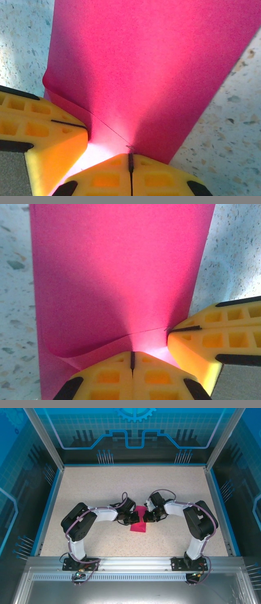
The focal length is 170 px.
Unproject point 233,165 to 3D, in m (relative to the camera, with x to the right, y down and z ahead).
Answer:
(0.040, 0.026, 0.066)

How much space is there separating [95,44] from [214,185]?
8.5 cm

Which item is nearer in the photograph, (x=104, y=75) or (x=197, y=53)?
(x=197, y=53)

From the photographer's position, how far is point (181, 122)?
2.86 inches

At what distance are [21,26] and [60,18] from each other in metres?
0.04

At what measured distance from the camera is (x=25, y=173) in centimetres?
7.0

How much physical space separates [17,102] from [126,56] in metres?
0.07

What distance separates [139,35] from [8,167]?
75 millimetres

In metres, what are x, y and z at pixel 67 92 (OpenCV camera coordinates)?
(-0.040, -0.003, 0.108)

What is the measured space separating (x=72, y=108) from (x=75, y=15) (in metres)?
0.05

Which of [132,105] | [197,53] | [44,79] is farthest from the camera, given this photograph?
[44,79]

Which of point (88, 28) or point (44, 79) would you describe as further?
point (44, 79)

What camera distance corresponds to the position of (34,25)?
10.8 centimetres

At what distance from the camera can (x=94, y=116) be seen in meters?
0.10

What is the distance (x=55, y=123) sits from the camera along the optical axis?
0.09 m

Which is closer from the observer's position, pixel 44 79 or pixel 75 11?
pixel 75 11

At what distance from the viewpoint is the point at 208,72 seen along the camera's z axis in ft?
0.20

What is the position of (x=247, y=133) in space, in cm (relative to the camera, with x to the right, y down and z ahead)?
(4.2, 1.3, 6.1)

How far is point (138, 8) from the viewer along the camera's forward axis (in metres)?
0.07

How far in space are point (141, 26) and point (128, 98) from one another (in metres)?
0.03

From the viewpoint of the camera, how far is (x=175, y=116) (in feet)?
0.24

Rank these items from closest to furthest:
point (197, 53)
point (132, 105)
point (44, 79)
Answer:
point (197, 53) < point (132, 105) < point (44, 79)

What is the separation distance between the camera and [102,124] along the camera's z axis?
0.10m
